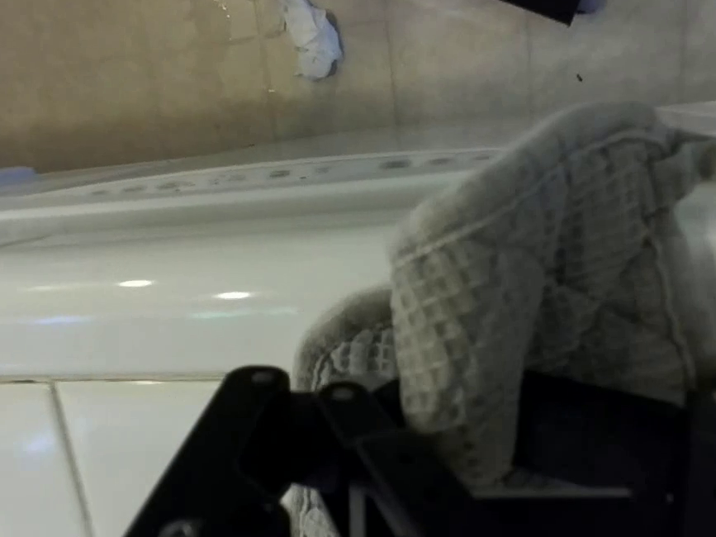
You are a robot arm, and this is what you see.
* **est. distance the floor near (76, 80) to the point at (97, 406):** 1263 mm.
* **estimated 3D distance, the point at (59, 157) to the point at (689, 172):** 1434 mm.
* **depth reading for the floor near (76, 80):** 1278 mm.
* **the point at (424, 464) distance from lens:** 93 mm.
